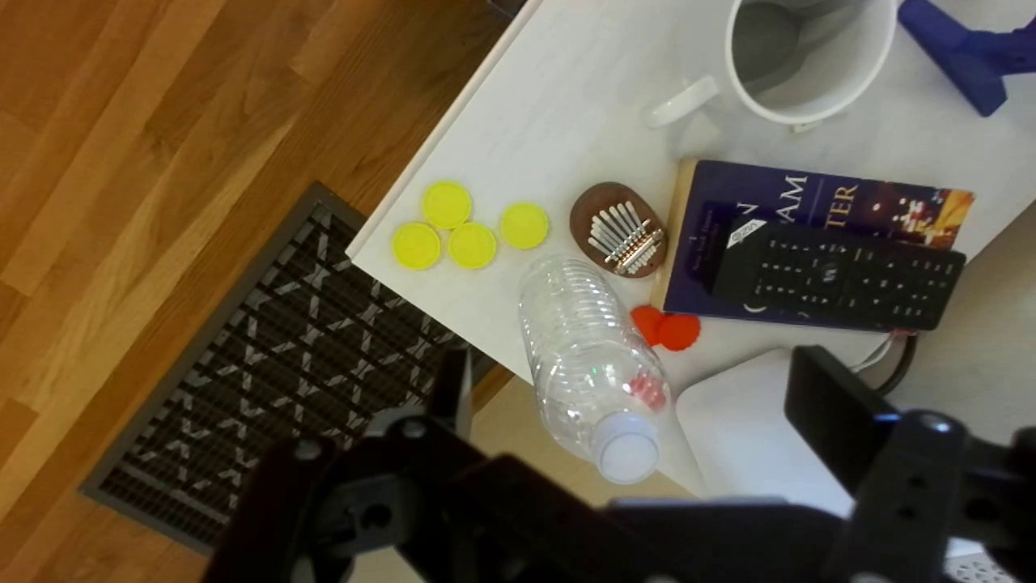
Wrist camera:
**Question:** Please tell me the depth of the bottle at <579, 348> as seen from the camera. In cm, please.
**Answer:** About 27.1 centimeters.

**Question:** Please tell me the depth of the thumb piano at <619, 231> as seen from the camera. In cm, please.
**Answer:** About 38.3 centimeters.

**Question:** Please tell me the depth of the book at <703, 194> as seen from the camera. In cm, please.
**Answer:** About 37.3 centimeters.

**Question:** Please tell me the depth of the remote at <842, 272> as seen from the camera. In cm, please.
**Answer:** About 37.3 centimeters.

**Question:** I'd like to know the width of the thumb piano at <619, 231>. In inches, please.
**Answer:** About 2.0 inches.

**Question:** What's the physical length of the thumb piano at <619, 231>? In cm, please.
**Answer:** About 7.3 centimeters.

